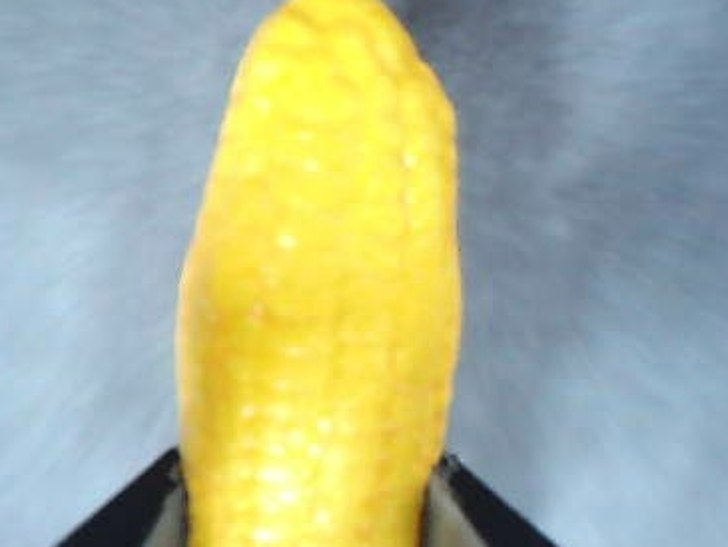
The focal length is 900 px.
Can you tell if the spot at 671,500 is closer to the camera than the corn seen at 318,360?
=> No
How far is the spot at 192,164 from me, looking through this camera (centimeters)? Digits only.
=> 17.3
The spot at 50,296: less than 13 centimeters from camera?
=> No
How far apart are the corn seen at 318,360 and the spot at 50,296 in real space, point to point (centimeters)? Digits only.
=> 8.8
